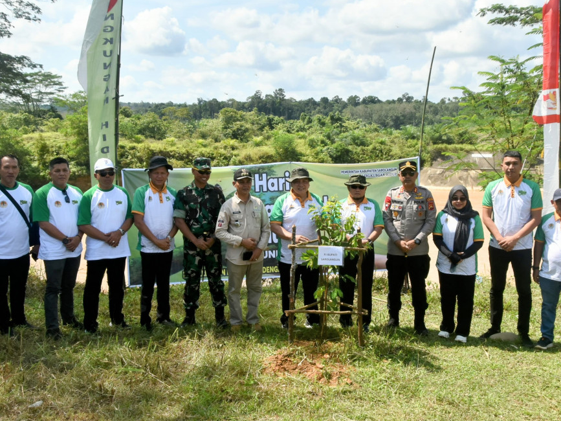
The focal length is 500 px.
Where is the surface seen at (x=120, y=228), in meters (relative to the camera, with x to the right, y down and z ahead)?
(-1.54, 0.17, 4.90)

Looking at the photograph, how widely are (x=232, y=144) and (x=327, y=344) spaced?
29620 millimetres

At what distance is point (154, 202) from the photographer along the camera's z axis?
197 inches

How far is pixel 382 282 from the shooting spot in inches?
298

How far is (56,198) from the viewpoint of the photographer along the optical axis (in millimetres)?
4736

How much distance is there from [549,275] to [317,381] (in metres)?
2.39

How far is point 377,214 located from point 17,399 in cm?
344

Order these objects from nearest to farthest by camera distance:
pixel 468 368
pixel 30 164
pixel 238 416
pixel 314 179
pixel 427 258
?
pixel 238 416 < pixel 468 368 < pixel 427 258 < pixel 314 179 < pixel 30 164

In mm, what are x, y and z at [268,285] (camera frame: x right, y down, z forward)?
(-170, 1145, 7664)

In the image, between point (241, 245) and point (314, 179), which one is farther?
point (314, 179)

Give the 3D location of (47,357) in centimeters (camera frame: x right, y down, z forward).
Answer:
(-194, 122, 432)

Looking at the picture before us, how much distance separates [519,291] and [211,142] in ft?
102

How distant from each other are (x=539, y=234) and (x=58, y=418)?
428 cm

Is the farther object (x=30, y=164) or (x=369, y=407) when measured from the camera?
(x=30, y=164)

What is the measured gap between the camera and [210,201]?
16.7 feet

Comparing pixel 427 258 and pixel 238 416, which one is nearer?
pixel 238 416

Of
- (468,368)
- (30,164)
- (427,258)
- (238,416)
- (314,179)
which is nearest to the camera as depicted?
(238,416)

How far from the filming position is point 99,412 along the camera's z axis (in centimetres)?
356

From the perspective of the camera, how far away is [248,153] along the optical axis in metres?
30.9

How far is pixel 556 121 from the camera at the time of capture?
17.7 ft

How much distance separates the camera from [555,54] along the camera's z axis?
17.8ft

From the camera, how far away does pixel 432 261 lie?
1063cm

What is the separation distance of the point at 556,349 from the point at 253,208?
321 cm
